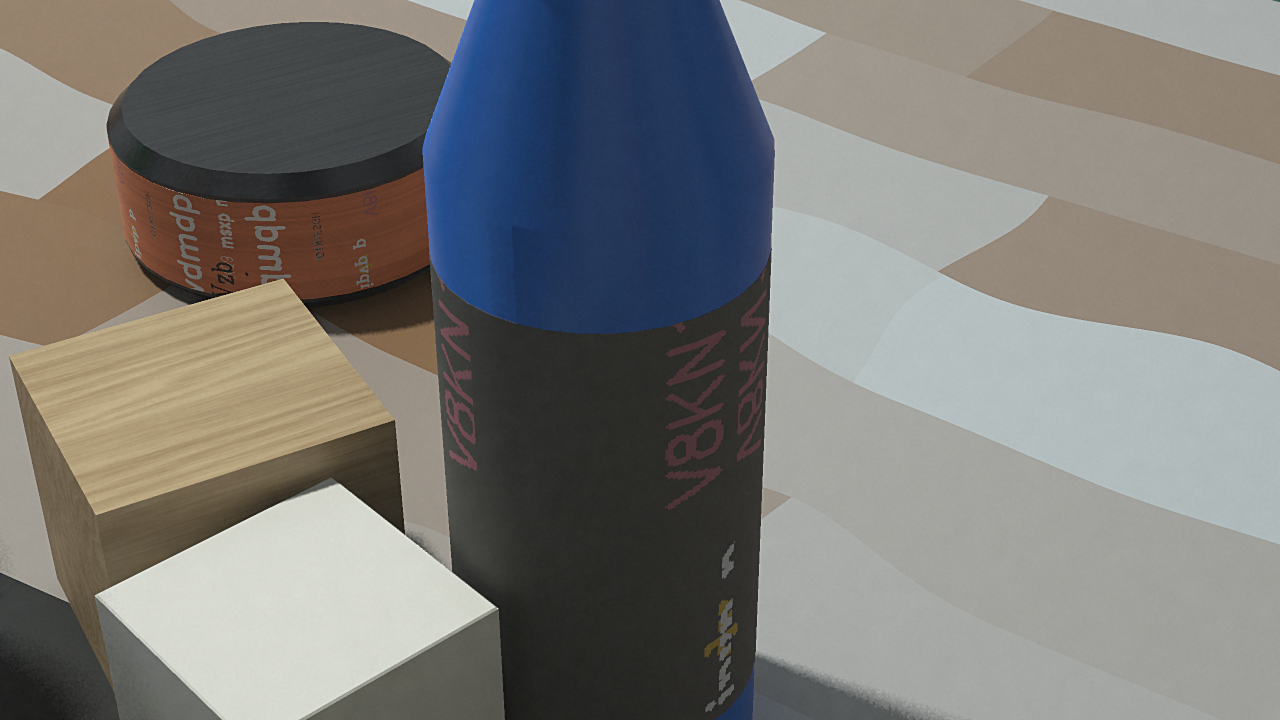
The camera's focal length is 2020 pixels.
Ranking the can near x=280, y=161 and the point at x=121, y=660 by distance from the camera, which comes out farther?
The can near x=280, y=161.

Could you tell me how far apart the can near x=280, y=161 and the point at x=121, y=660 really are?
Approx. 15.8 cm.

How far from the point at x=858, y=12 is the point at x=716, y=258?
Approx. 32.6 cm.

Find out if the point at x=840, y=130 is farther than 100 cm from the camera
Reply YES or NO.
NO.

